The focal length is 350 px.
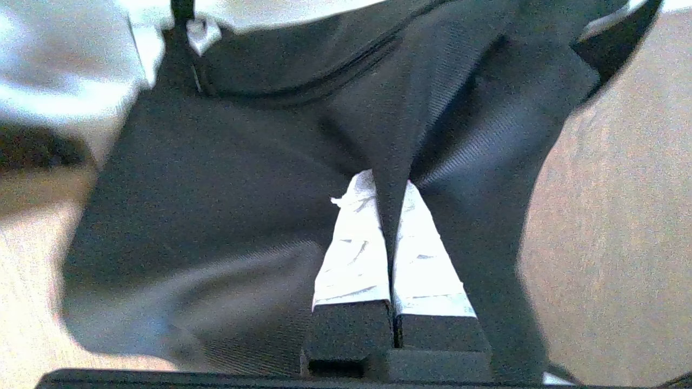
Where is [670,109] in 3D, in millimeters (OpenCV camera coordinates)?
(806, -224, 891)

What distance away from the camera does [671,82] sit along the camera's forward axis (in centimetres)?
88.4

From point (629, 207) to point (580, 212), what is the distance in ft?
0.503

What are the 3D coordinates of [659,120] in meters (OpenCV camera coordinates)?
(0.772, -0.197, 0.883)

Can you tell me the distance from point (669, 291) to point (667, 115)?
1.443ft

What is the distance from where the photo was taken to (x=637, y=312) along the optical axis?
0.851m

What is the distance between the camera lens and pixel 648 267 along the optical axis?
0.868 meters

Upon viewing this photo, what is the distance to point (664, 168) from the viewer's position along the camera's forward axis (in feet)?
2.956

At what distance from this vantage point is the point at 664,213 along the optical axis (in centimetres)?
90.6

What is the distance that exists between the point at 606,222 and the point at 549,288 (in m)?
0.224

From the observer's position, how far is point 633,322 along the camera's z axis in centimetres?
84.8

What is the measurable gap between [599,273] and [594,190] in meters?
0.198

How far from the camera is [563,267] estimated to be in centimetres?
82.1

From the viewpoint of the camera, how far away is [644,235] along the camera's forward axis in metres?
0.877

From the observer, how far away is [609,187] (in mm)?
849

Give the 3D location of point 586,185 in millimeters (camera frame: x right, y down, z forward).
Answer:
(551, -32, 826)
